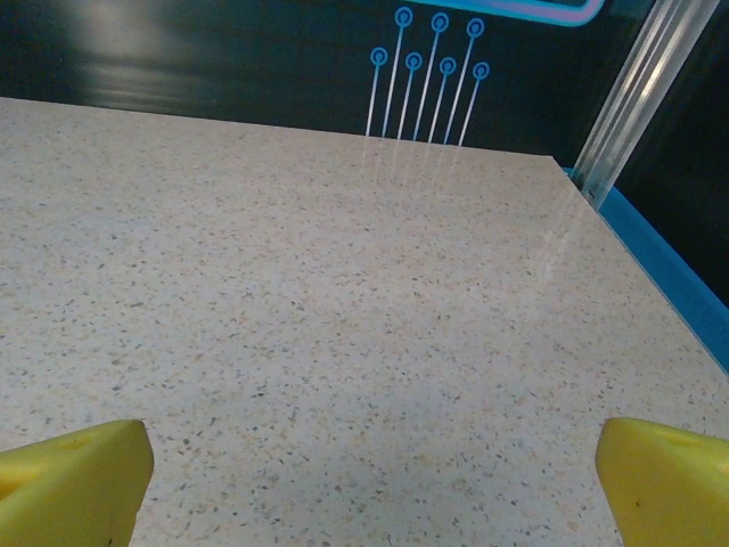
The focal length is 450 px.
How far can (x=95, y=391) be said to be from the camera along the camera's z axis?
0.755ft

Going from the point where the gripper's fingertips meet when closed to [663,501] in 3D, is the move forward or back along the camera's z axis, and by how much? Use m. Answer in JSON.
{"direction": "back", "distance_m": 0.019}

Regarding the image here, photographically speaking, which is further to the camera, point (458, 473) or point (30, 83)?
point (30, 83)

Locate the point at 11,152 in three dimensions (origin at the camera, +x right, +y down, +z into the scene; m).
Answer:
(-0.308, -0.109, 0.383)

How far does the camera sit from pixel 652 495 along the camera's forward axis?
0.077m

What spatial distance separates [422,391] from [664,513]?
189 millimetres

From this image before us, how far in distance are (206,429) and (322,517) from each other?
0.073m

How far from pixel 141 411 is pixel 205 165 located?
0.257 meters

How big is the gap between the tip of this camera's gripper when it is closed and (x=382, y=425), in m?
0.154

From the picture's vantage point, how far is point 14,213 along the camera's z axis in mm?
324

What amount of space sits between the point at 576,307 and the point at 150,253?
0.316 metres

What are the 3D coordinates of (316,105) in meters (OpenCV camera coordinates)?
(-0.055, -0.189, 0.486)

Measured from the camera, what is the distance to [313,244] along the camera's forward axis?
34.8cm

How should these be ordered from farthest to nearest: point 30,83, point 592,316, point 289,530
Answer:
point 30,83, point 592,316, point 289,530

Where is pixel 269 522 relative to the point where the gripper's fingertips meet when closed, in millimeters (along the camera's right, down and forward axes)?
(-44, 74, 103)

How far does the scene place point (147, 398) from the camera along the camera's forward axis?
23.2 centimetres

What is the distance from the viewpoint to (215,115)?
1.594 ft

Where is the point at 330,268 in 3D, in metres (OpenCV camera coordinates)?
(-0.026, -0.007, 0.330)

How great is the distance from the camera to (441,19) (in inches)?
17.30

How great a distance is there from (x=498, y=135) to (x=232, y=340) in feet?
1.327

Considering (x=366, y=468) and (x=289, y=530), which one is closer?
(x=289, y=530)

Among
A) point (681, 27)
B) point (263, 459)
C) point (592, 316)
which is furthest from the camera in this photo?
point (681, 27)

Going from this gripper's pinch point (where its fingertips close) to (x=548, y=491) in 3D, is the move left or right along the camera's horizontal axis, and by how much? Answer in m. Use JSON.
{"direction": "right", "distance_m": 0.092}

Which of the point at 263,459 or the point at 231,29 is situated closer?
the point at 263,459

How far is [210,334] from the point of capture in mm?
269

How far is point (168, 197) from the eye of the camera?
36.7cm

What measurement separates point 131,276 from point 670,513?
306 mm
